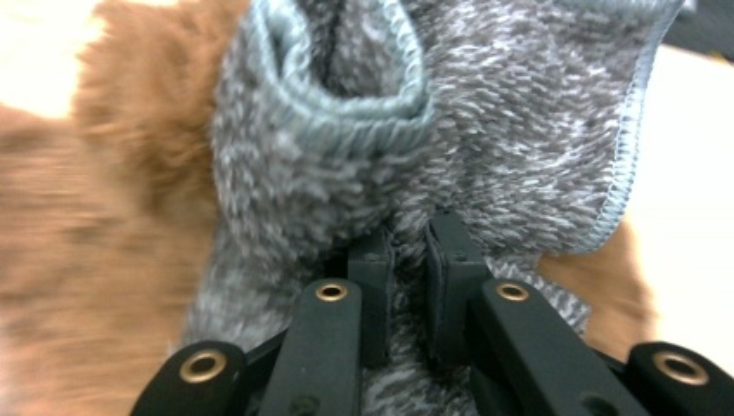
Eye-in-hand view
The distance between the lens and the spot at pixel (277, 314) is 9 cm.
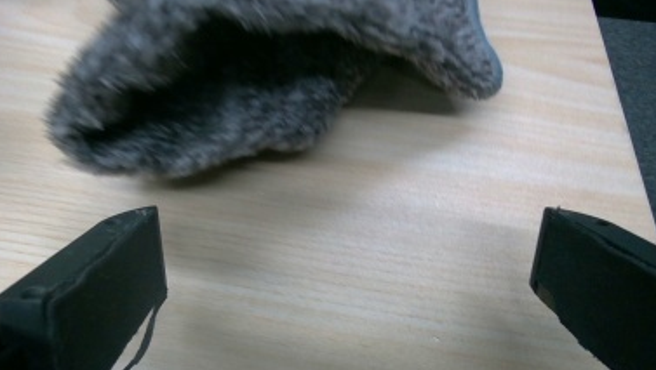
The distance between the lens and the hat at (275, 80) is 11 cm.
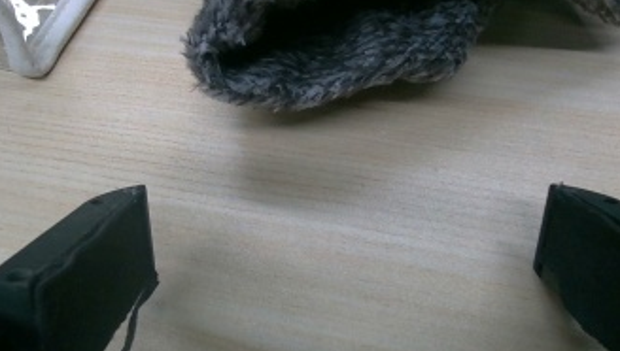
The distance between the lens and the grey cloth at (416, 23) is 10 cm.
